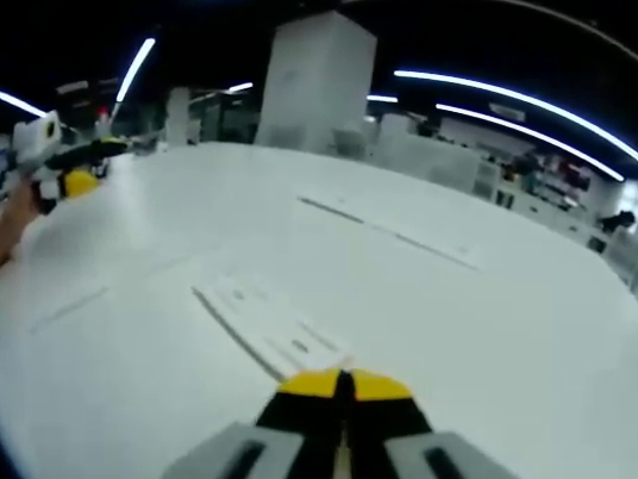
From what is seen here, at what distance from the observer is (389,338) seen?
0.13m

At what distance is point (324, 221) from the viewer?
0.29m

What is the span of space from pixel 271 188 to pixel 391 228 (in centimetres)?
21.3

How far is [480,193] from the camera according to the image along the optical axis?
166.8cm

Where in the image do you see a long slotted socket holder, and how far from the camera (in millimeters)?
(264, 324), 136 millimeters

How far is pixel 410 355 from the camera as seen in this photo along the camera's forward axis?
120 mm

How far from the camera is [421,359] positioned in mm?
118

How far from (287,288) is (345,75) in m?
3.30

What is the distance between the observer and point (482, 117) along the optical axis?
3541 millimetres

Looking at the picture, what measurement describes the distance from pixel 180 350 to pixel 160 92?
580.0cm

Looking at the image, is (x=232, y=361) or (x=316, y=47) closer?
(x=232, y=361)

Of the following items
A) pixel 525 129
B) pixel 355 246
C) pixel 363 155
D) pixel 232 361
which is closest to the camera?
pixel 232 361

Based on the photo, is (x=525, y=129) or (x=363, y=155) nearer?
(x=363, y=155)

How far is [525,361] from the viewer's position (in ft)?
0.34

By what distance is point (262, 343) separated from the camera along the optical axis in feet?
0.40

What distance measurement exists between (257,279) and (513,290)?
228mm

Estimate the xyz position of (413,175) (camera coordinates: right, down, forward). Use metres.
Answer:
(0.376, -0.261, 0.937)

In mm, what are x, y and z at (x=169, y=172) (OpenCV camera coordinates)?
(-373, -169, 527)
